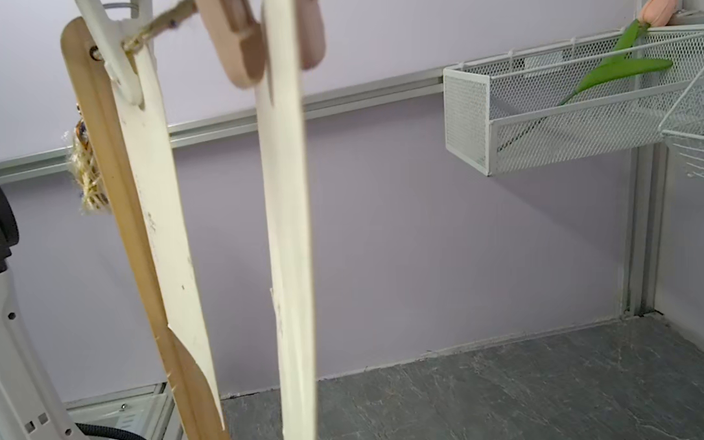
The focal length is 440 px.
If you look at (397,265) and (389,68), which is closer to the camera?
(389,68)

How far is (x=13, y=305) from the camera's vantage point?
0.33 meters

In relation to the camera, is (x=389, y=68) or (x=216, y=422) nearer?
(x=216, y=422)

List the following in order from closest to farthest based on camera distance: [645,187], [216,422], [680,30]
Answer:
[216,422]
[680,30]
[645,187]

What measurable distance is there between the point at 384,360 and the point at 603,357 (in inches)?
12.12

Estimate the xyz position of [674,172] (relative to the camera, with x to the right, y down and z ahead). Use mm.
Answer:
(439, -58, 660)

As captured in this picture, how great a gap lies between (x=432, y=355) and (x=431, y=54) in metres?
0.43

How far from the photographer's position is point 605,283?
738 mm

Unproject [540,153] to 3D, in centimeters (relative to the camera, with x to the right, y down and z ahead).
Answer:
(20.1, -6.5, 50.6)

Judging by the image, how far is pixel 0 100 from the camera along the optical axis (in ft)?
1.83

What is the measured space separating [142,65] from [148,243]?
0.346 ft

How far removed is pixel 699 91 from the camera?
487 millimetres

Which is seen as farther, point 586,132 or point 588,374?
point 588,374

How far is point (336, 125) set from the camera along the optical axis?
0.62 meters

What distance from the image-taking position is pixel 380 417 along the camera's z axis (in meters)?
0.58

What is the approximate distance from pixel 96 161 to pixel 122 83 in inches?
2.85

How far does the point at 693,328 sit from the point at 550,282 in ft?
0.61

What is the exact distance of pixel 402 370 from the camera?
2.163 feet

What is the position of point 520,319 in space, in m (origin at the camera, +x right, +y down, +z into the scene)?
(0.271, 0.154, 0.737)

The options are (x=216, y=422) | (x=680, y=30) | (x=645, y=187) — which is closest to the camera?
(x=216, y=422)

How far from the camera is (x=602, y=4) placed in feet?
2.09

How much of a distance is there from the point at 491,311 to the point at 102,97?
0.66m

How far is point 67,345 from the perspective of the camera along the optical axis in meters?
0.66
